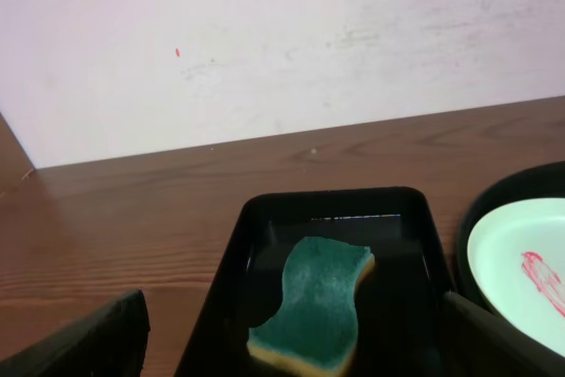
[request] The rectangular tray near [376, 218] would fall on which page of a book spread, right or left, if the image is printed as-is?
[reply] right
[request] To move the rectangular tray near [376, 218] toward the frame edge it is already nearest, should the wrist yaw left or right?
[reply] left
